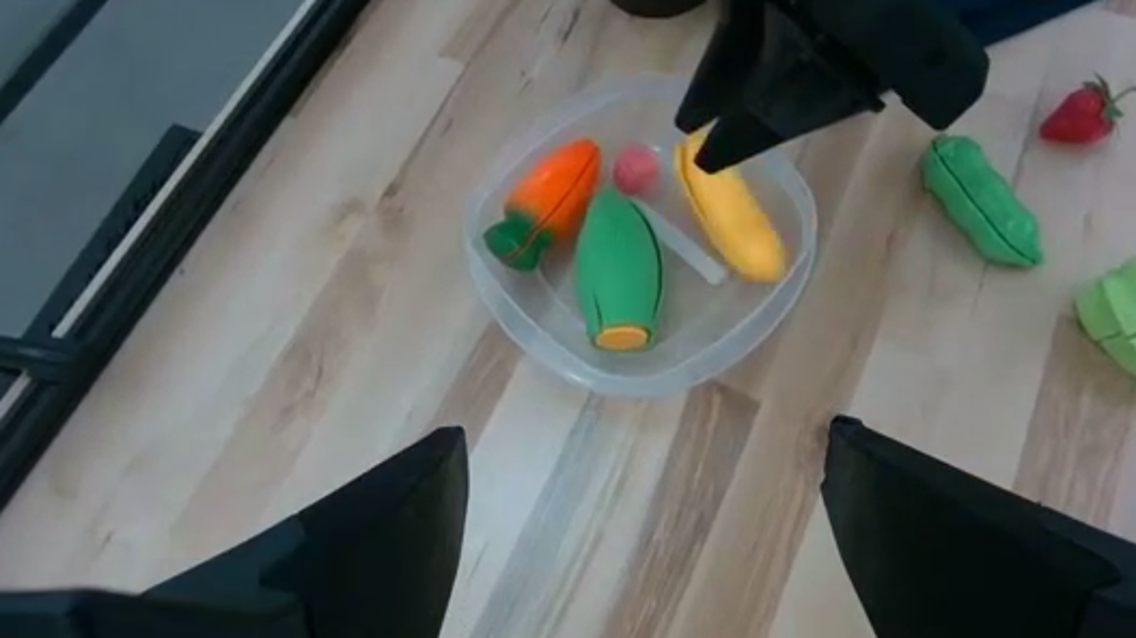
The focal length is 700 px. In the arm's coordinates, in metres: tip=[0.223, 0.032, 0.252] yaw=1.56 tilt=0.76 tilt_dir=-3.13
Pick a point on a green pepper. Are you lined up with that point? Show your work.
Green pepper: pixel (979, 199)
Spot straight below the gripper: (612, 583)
Error right in the image ≈ 0.210 m
Error up in the image ≈ 0.198 m
Image right, in the arm's axes = (cos(yaw), sin(yaw)) = (cos(1.56), sin(1.56)) = (0.011, 1.000)
Image up, in the arm's axes = (-sin(yaw), cos(yaw)) = (-1.000, 0.011)
Move = error right * image right + error up * image up = 0.210 * (0.011, 1.000) + 0.198 * (-1.000, 0.011) = (-0.196, 0.212) m
Target = tip + move = (0.223, 0.032) + (-0.196, 0.212) = (0.027, 0.244) m
Distance to move = sqrt((-0.196)^2 + 0.212^2) = 0.289 m
Lined up (within 0.02 m)? 0.289 >= 0.02, so no
